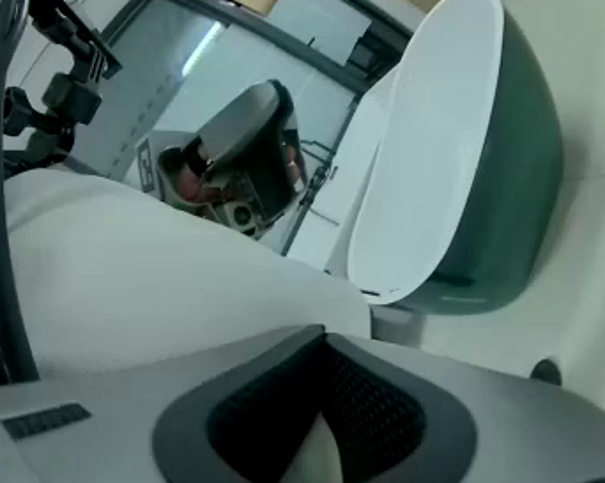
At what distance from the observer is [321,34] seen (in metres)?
1.813

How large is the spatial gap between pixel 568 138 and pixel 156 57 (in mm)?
2634

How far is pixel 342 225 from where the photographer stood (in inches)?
56.41

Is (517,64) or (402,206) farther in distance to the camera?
(402,206)

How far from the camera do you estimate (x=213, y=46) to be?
1.670m

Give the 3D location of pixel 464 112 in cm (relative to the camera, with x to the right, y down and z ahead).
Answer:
(73.8, -57.2, 99.1)

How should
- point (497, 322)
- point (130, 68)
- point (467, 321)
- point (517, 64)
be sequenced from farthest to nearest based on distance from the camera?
1. point (130, 68)
2. point (467, 321)
3. point (497, 322)
4. point (517, 64)

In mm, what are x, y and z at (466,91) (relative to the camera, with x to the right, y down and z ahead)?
(724, -648, 929)

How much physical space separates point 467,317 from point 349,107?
1.750 m

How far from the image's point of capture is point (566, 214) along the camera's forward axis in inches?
28.52

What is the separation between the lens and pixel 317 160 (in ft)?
6.272

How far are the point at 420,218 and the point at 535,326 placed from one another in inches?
24.25

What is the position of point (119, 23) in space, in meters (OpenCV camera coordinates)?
(-1.473, -1.601, 1.431)

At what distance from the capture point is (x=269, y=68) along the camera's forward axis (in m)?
1.784

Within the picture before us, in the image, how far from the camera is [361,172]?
144.6 centimetres

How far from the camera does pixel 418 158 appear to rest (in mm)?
1090

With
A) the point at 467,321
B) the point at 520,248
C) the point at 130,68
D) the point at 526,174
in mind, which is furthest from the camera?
the point at 130,68

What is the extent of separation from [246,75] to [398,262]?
173.8cm

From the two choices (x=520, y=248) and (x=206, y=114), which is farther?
(x=206, y=114)

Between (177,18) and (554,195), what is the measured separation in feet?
8.916

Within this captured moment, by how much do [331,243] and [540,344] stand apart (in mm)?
1078

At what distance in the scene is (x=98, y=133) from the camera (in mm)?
1644

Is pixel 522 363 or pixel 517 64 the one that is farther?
pixel 522 363
